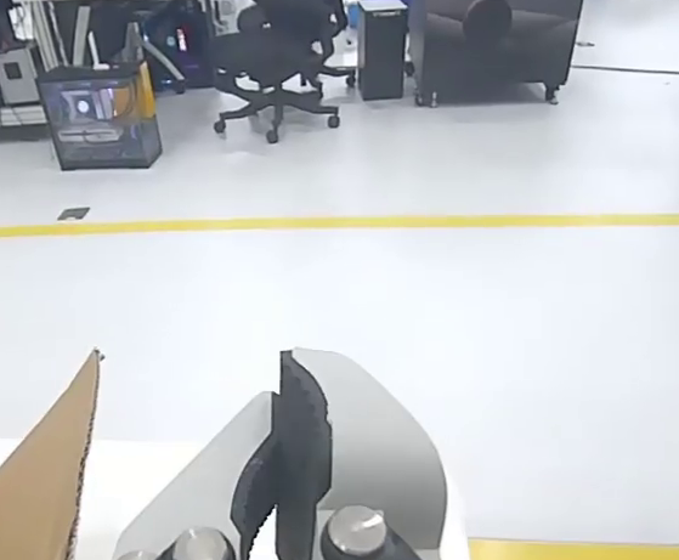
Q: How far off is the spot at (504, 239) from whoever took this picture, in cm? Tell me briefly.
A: The spot at (504, 239) is at a depth of 228.1 cm.
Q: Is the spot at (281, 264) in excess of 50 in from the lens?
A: yes
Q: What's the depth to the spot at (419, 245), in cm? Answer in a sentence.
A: From the viewpoint of this photo, the spot at (419, 245) is 223.6 cm away.
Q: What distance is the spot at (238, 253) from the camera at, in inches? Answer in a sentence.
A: The estimated depth of the spot at (238, 253) from the camera is 86.6 in.
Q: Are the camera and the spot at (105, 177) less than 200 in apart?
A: yes
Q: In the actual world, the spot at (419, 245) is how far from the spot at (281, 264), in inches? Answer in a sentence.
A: The segment joining the spot at (419, 245) and the spot at (281, 264) has a length of 20.5 in.
